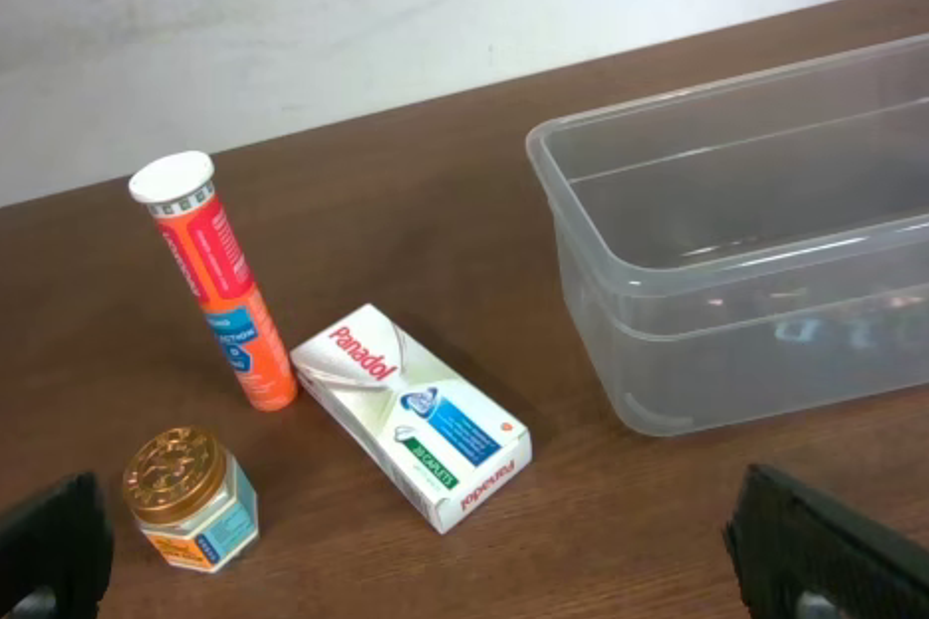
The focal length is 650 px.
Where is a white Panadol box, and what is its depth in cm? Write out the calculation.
Location: (445, 441)
Opposite edges: (366, 447), (451, 369)
Apparent span = sqrt((451 - 366)^2 + (447 - 369)^2) = 115 px
Physical span ≈ 5.1 cm
Depth = focal length * physical span / apparent span = 650 * 5.1 / 115 = 28.8 cm
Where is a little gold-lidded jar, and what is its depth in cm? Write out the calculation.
Location: (189, 491)
Opposite edges: (145, 445), (238, 553)
Apparent span = sqrt((238 - 145)^2 + (553 - 445)^2) = 143 px
Physical span ≈ 5.8 cm
Depth = focal length * physical span / apparent span = 650 * 5.8 / 143 = 26.4 cm
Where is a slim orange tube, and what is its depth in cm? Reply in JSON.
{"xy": [171, 185], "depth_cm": 25.5}
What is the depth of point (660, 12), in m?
0.612
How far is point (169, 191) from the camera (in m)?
0.252
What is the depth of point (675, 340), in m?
0.232
